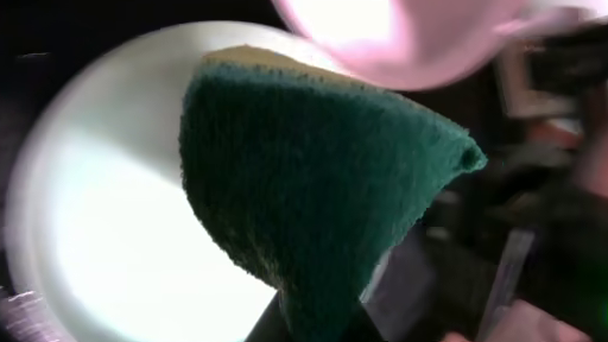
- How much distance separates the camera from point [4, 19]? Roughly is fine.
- 16 cm
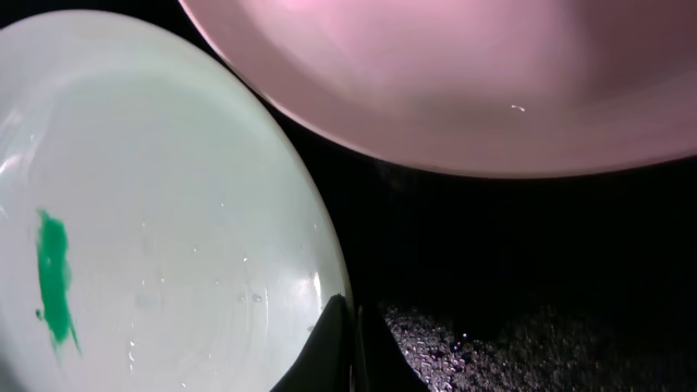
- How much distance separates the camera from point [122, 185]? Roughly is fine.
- 12 cm
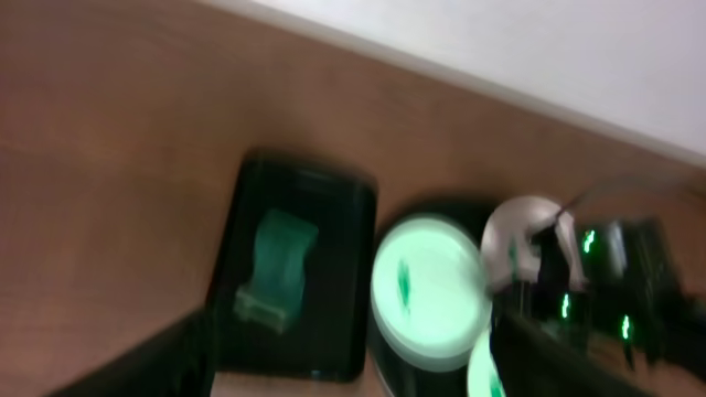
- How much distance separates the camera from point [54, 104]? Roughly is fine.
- 46 cm
